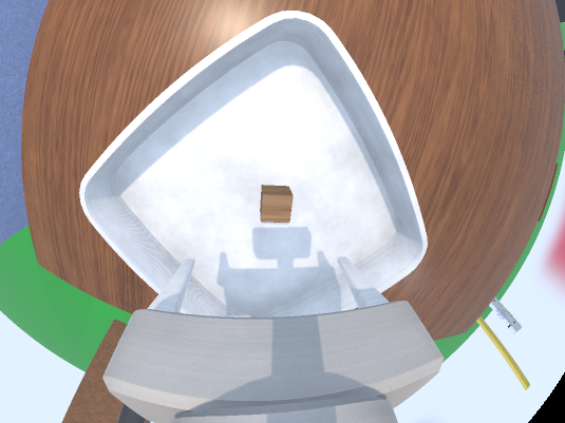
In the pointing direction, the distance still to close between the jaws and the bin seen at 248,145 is 9.6 cm.
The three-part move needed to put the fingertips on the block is 1.1 cm right, 1.1 cm up and 6.9 cm forward.
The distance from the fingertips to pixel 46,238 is 37.1 cm.
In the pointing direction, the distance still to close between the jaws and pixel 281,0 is 9.9 cm.
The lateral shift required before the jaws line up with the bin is 1.3 cm left.
